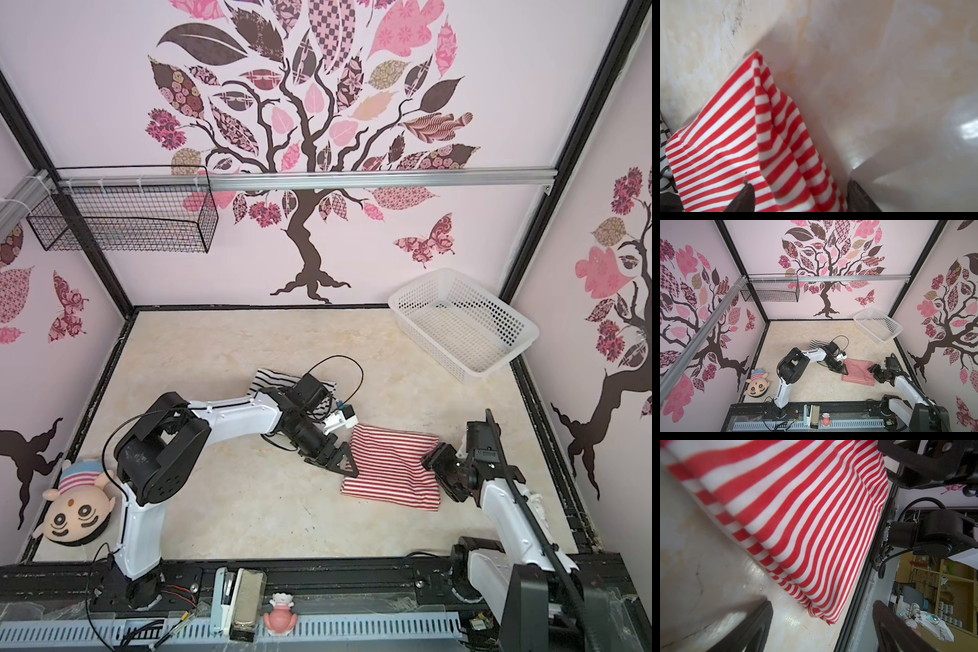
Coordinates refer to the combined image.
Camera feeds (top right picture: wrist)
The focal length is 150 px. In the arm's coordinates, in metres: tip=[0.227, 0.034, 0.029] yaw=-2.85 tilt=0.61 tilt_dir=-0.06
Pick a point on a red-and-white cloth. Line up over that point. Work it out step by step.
Red-and-white cloth: at (731, 150)
Spot straight below the gripper: (799, 190)
Offset right in the image ≈ -0.072 m
Offset up in the image ≈ 0.003 m
Image right, in the arm's axes = (cos(yaw), sin(yaw)) = (cos(-2.85), sin(-2.85)) = (-0.958, -0.287)
Image up, in the arm's axes = (-sin(yaw), cos(yaw)) = (0.287, -0.958)
Move = offset right * image right + offset up * image up = -0.072 * (-0.958, -0.287) + 0.003 * (0.287, -0.958) = (0.070, 0.018) m
New position = tip + move = (0.227, 0.034) + (0.070, 0.018) = (0.297, 0.052) m
Distance to move = sqrt(0.070^2 + 0.018^2) = 0.072 m
Already lined up (within 0.02 m)? 0.072 >= 0.02, so no
